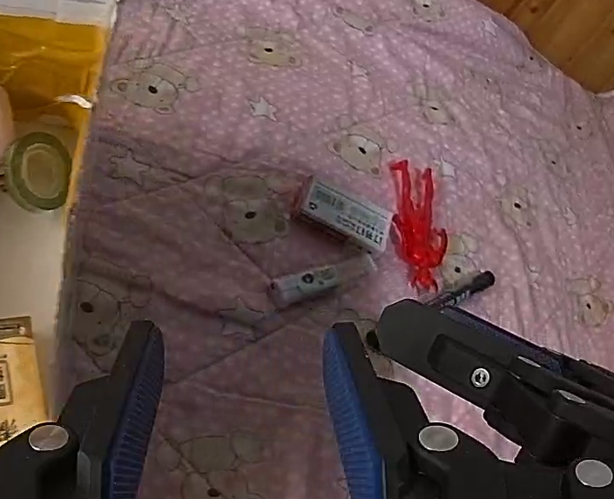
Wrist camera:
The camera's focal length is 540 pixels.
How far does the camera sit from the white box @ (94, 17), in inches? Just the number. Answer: 10.1
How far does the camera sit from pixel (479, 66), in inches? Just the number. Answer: 23.5
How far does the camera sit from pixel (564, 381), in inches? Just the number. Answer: 4.8
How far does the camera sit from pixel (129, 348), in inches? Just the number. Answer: 4.2
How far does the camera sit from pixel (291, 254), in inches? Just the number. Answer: 14.2
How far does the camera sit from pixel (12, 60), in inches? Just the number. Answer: 10.8
